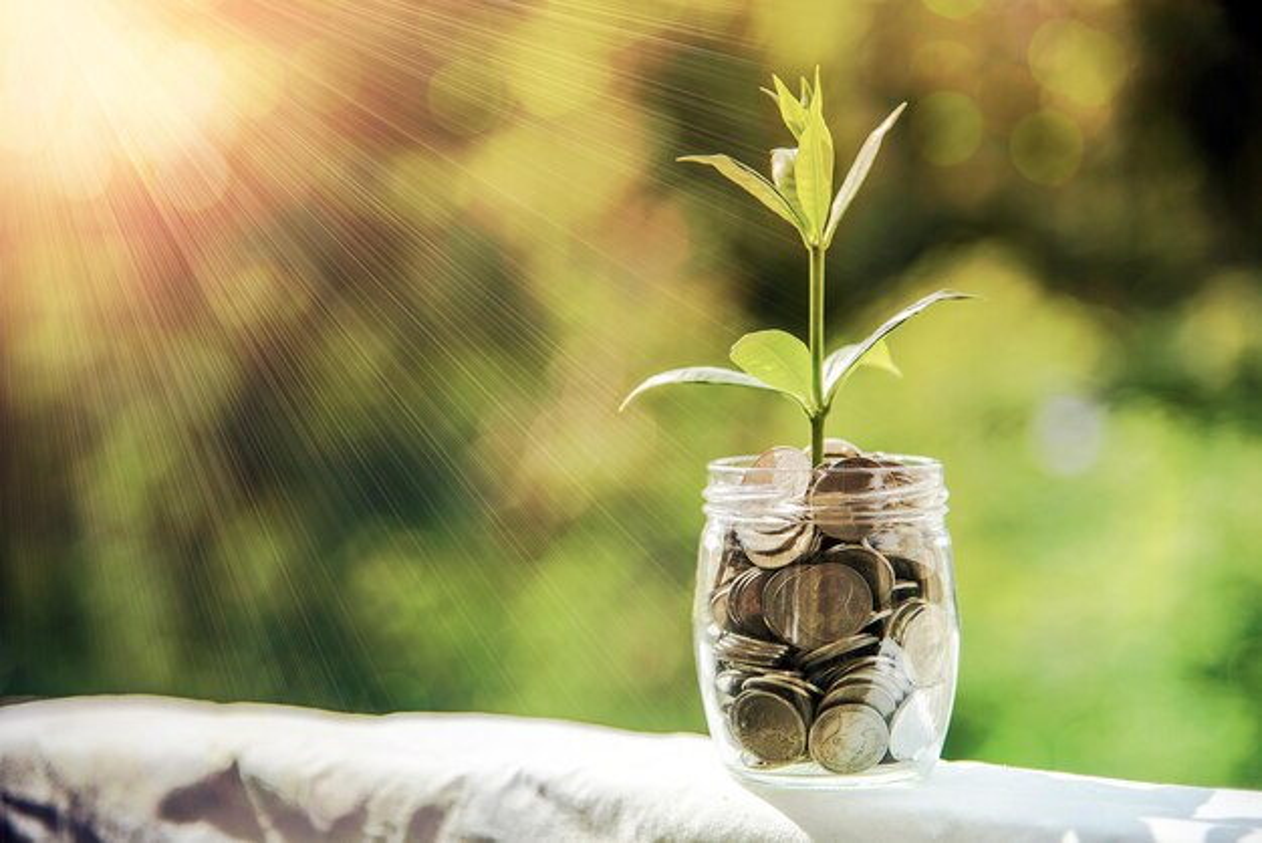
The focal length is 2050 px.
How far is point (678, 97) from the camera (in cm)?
65.5
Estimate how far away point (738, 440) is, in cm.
65.3
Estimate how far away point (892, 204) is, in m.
0.616
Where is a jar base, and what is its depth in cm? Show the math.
Location: (831, 779)
Edges: (734, 777), (928, 775)
Size in pixels = sqrt((928 - 734)**2 + (777 - 775)**2) = 194 px
Physical size ~ 4.6 cm
Distance = focal length * physical size / size in pixels = 2050 * 4.6 / 194 = 48.6 cm
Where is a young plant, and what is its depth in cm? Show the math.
Location: (817, 234)
Edges: (813, 460), (817, 69)
Size in pixels = sqrt((817 - 813)**2 + (460 - 69)**2) = 391 px
Physical size ~ 9.5 cm
Distance = focal length * physical size / size in pixels = 2050 * 9.5 / 391 = 49.8 cm
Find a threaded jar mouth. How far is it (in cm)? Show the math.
Location: (827, 491)
Edges: (704, 495), (946, 491)
Size in pixels = sqrt((946 - 704)**2 + (495 - 491)**2) = 242 px
Physical size ~ 5.7 cm
Distance = focal length * physical size / size in pixels = 2050 * 5.7 / 242 = 48.3 cm
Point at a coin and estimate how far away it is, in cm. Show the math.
Location: (817, 604)
Edges: (765, 612), (871, 595)
Size in pixels = sqrt((871 - 765)**2 + (612 - 595)**2) = 107 px
Physical size ~ 2.5 cm
Distance = focal length * physical size / size in pixels = 2050 * 2.5 / 107 = 47.9 cm
